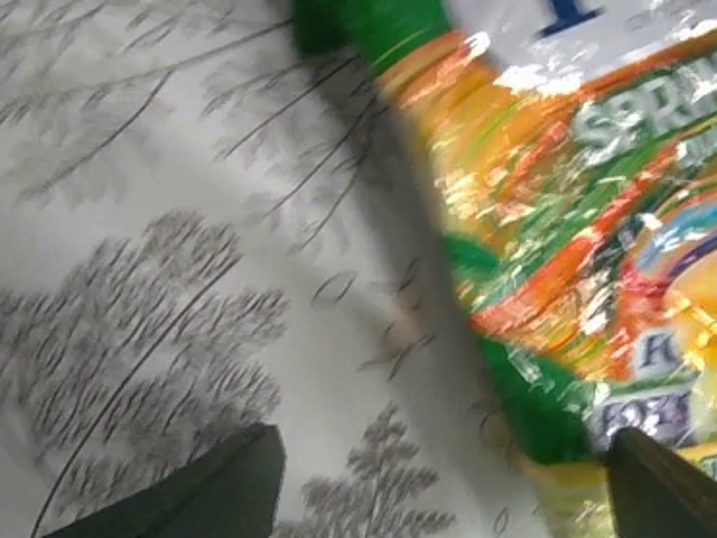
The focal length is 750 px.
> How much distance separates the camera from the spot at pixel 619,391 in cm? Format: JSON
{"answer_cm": 14.2}
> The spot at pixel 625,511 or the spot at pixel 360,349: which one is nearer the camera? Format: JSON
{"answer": "spot at pixel 625,511"}
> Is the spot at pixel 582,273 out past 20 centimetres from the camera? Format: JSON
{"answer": false}
